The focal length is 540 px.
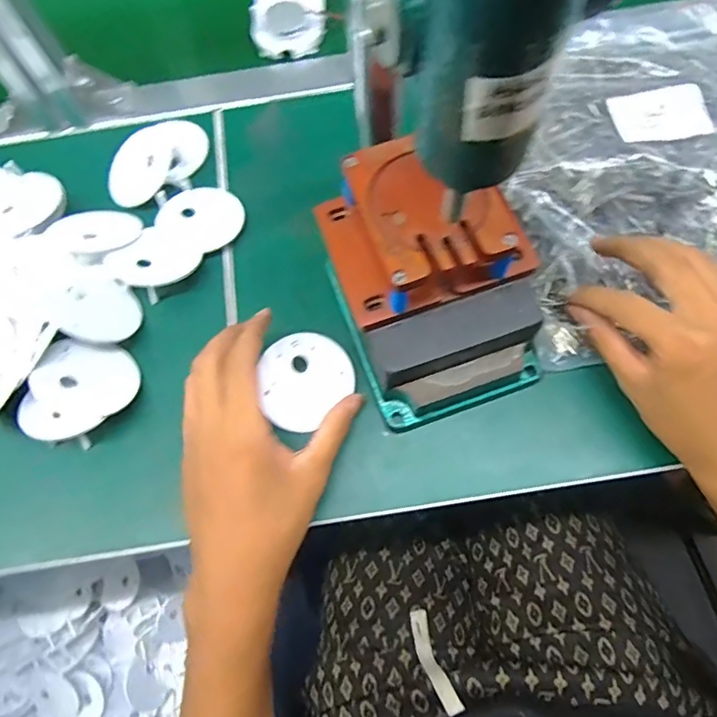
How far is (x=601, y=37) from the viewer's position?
1.370 ft

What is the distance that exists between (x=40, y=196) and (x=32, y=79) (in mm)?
85

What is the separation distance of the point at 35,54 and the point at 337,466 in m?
0.366

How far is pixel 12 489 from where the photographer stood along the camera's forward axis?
34.4cm

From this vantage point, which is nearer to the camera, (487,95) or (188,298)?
(487,95)

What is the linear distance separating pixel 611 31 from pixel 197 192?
0.349 metres

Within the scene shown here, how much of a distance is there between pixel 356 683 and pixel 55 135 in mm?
519

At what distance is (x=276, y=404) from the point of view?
34.8 cm

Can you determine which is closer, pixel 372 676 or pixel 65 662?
pixel 372 676

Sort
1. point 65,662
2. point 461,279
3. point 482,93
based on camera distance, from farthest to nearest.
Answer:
1. point 65,662
2. point 461,279
3. point 482,93

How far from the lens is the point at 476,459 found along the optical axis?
13.85 inches

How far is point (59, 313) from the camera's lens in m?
0.355

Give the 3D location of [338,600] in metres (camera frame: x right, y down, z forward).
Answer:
(-0.018, 0.224, 0.497)

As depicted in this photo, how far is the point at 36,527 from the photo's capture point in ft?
1.105

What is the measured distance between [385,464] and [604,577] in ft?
0.853

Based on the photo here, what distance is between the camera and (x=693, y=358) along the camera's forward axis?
0.915 ft

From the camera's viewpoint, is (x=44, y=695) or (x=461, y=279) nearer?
(x=461, y=279)

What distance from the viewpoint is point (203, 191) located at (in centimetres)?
41.9

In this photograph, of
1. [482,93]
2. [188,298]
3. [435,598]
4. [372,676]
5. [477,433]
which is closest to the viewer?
[482,93]

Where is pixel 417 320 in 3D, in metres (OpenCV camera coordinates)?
(0.034, -0.022, 0.311)

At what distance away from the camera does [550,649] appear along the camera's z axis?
44.7cm

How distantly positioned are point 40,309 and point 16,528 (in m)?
0.144

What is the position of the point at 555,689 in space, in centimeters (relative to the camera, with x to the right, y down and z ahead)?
(14.8, 24.9, 40.3)
